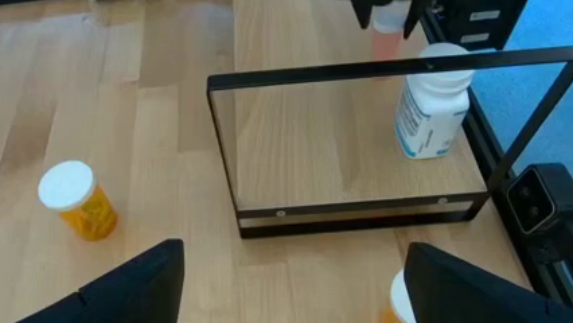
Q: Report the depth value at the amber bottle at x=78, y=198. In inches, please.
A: 12.9in.
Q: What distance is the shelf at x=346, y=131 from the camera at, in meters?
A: 0.391m.
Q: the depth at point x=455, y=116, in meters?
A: 0.330m.
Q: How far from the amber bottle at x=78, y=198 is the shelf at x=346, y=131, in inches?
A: 9.1in.
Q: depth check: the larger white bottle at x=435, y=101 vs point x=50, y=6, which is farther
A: Point x=50, y=6.
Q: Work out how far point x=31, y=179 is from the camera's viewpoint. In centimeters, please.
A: 42.0cm.
